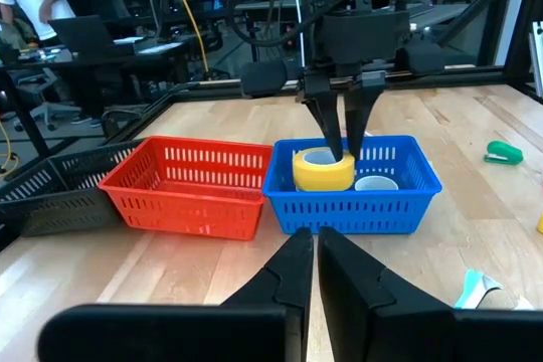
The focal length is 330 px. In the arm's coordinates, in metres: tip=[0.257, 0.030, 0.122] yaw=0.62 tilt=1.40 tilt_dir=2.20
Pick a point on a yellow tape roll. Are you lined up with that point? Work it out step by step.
Yellow tape roll: at (325, 167)
Going straight down, the gripper lands: below the picture
Gap right in the picture ≈ 0.027 m
Gap up in the picture ≈ 0.204 m
Picture right, in the arm's axes = (cos(yaw), sin(yaw)) = (cos(0.62), sin(0.62)) = (0.814, 0.581)
Picture up, in the arm's axes = (-sin(yaw), cos(yaw)) = (-0.581, 0.814)
Move = gap right × picture right + gap up × picture up = 0.027 × (0.814, 0.581) + 0.204 × (-0.581, 0.814) = (-0.097, 0.182) m
Target = tip + move = (0.257, 0.030) + (-0.097, 0.182) = (0.160, 0.212) m
Length of the move = √((-0.097)² + 0.182²) = 0.206 m
Lined up (within 0.02 m)? 0.206 ≥ 0.02, so no
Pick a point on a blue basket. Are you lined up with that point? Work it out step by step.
Blue basket: at (350, 196)
Going straight down, the gripper lands: below the picture
Gap right in the picture ≈ 0.043 m
Gap up in the picture ≈ 0.153 m
Picture right, in the arm's axes = (cos(yaw), sin(yaw)) = (cos(0.62), sin(0.62)) = (0.814, 0.581)
Picture up, in the arm's axes = (-sin(yaw), cos(yaw)) = (-0.581, 0.814)
Move = gap right × picture right + gap up × picture up = 0.043 × (0.814, 0.581) + 0.153 × (-0.581, 0.814) = (-0.054, 0.150) m
Target = tip + move = (0.257, 0.030) + (-0.054, 0.150) = (0.203, 0.180) m
Length of the move = √((-0.054)² + 0.150²) = 0.159 m
Lined up (within 0.02 m)? 0.159 ≥ 0.02, so no
